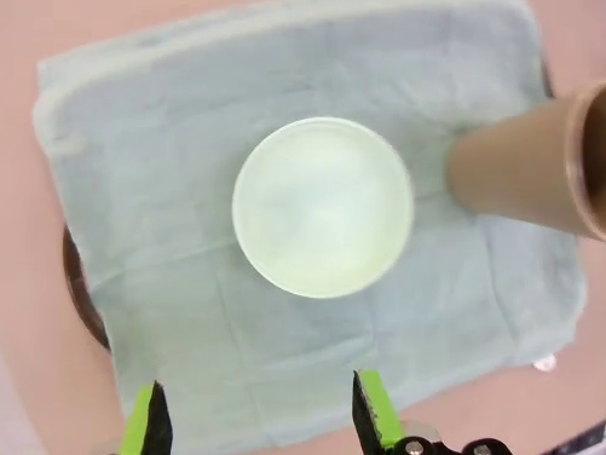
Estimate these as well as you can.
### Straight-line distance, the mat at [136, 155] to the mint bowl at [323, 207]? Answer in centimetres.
14.4

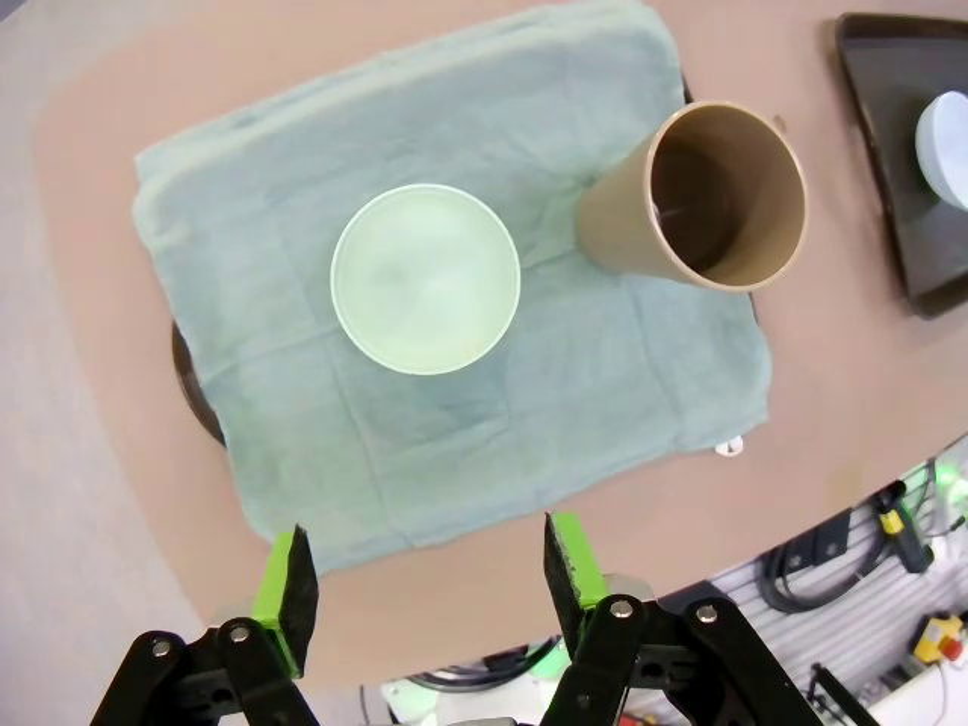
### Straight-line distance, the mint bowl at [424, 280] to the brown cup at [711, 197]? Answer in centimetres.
19.0

